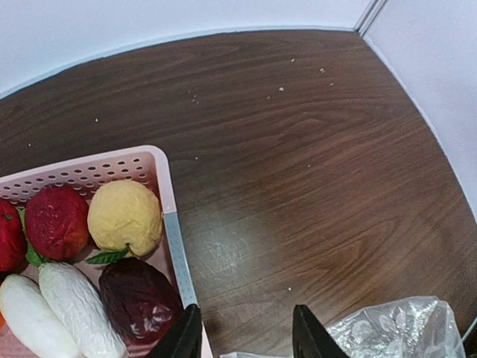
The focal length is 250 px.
If this photo were printed mirror-reversed across a two-page spread, which page would the yellow fruit at 124,215 be on, left or right?
a. right
b. left
a.
Relative to the basket at 143,164, is steering to the right a move away from or toward it?
a. away from
b. toward
a.
If a printed copy of the photo were rotated by 180 degrees twice, where would the basket at 143,164 be, left or right?
a. left
b. right
a.
